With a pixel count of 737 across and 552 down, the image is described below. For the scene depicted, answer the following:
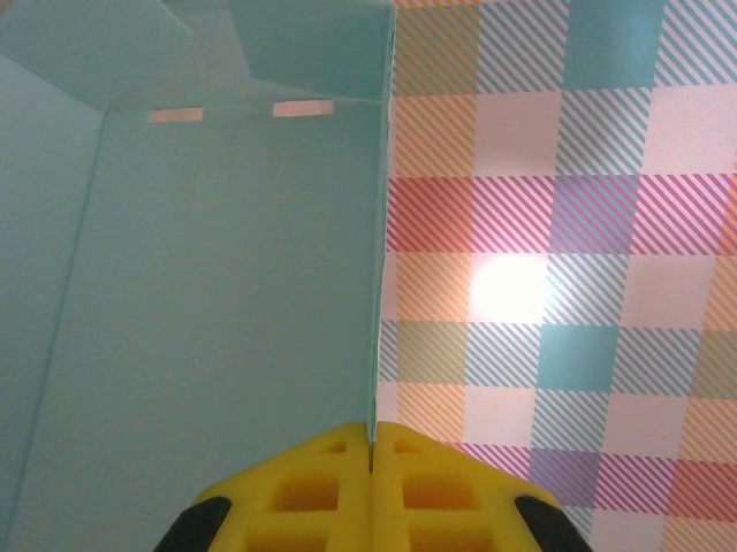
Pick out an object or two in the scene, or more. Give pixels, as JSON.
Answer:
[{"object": "box", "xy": [219, 298]}]

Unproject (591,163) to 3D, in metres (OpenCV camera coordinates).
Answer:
(0.247, -0.123, 0.487)

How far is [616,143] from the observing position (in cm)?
47.8

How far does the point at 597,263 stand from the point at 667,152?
13.5 centimetres

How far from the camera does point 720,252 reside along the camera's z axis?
492 mm

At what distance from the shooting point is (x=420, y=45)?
0.481 m

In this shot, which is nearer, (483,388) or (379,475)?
(379,475)

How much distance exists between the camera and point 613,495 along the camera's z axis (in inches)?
23.36

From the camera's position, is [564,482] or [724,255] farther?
[564,482]

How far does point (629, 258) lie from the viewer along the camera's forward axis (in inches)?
19.98

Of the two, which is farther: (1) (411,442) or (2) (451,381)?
(2) (451,381)

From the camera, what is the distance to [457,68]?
48.2cm

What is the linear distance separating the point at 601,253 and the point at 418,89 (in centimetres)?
27.7

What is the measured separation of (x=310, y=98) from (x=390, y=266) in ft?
1.362

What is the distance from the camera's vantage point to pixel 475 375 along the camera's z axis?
1.890 feet

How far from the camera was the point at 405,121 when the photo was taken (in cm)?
50.4

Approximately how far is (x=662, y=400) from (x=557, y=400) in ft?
0.399

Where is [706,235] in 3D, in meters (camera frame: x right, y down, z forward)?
(0.375, -0.046, 0.489)
